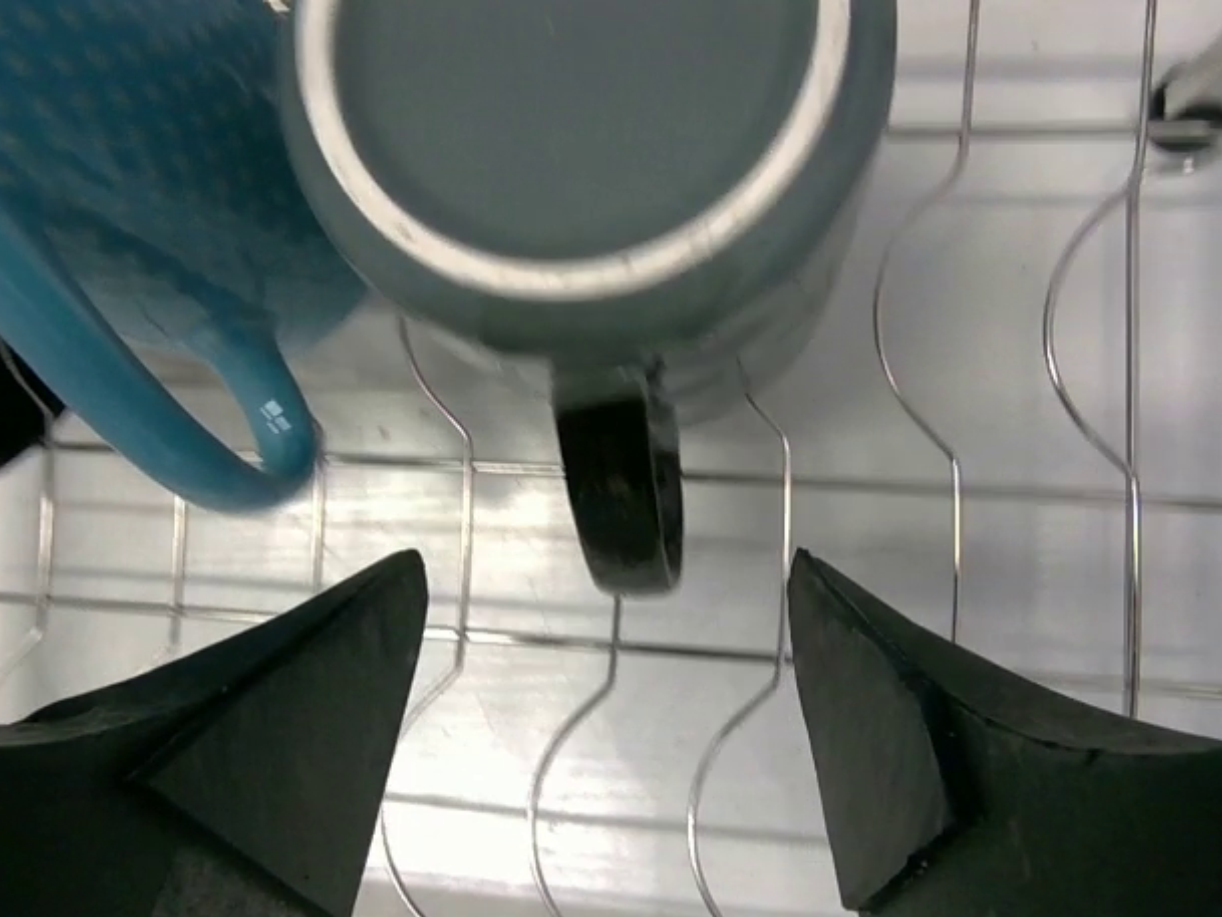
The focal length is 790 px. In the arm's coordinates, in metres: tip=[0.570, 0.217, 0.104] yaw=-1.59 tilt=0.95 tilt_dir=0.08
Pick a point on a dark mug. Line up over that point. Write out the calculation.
Dark mug: at (576, 121)
Spot straight below the gripper: (604, 575)
Gap right in the image ≈ 0.006 m (measured parallel to the ground, though from here the point appears left of the landing spot)
Gap up in the image ≈ 0.060 m
Image right, in the arm's axes = (cos(yaw), sin(yaw)) = (cos(-1.59), sin(-1.59)) = (-0.019, -1.000)
Image up, in the arm's axes = (-sin(yaw), cos(yaw)) = (1.000, -0.019)
Move = gap right * image right + gap up * image up = 0.006 * (-0.019, -1.000) + 0.060 * (1.000, -0.019) = (0.060, -0.007) m
New position = tip + move = (0.570, 0.217) + (0.060, -0.007) = (0.630, 0.210) m
Length of the move = sqrt(0.060^2 + (-0.007)^2) = 0.060 m
Lined up already (within 0.02 m)? 0.060 >= 0.02, so no
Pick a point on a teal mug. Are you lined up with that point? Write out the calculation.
Teal mug: at (115, 183)
Spot straight below the gripper: (604, 575)
Gap right in the image ≈ -0.070 m
Gap up in the image ≈ 0.063 m
Image right, in the arm's axes = (cos(yaw), sin(yaw)) = (cos(-1.59), sin(-1.59)) = (-0.019, -1.000)
Image up, in the arm's axes = (-sin(yaw), cos(yaw)) = (1.000, -0.019)
Move = gap right * image right + gap up * image up = -0.070 * (-0.019, -1.000) + 0.063 * (1.000, -0.019) = (0.064, 0.069) m
New position = tip + move = (0.570, 0.217) + (0.064, 0.069) = (0.634, 0.286) m
Length of the move = sqrt(0.064^2 + 0.069^2) = 0.094 m
Lined up (within 0.02 m)? 0.094 >= 0.02, so no
